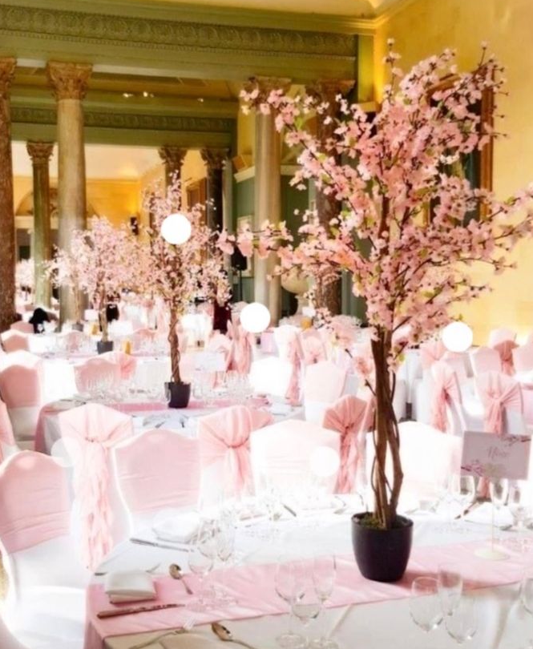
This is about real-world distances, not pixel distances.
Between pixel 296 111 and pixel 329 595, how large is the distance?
119cm

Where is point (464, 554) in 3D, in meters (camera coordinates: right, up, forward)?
(0.58, -0.67, 2.44)

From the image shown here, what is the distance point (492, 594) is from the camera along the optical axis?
7.07ft

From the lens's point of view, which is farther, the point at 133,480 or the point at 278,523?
the point at 133,480

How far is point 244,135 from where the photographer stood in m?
4.34

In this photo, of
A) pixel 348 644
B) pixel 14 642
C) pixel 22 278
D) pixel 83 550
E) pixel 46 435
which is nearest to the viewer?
pixel 348 644

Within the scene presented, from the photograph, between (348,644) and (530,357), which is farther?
(530,357)

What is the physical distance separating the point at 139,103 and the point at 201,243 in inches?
58.3

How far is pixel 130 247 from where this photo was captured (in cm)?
503

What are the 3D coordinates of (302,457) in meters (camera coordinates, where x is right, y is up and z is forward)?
(0.15, -0.57, 3.58)

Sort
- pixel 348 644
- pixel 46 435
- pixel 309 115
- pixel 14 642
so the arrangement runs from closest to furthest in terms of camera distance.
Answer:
1. pixel 348 644
2. pixel 14 642
3. pixel 309 115
4. pixel 46 435

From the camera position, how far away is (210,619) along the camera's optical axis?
2029 millimetres

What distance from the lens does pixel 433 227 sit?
6.52 ft

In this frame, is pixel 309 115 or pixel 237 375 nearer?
pixel 309 115

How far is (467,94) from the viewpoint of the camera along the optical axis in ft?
7.42

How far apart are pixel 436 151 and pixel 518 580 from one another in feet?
3.79

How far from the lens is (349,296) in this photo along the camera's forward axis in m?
2.93

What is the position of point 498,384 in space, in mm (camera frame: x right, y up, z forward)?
(1266, -331, 4573)

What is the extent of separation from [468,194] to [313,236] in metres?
0.39

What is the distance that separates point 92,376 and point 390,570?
12.1 feet

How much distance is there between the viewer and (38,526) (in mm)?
2934

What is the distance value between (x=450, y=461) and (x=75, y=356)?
423cm

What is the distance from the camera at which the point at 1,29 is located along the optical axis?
4.42 metres
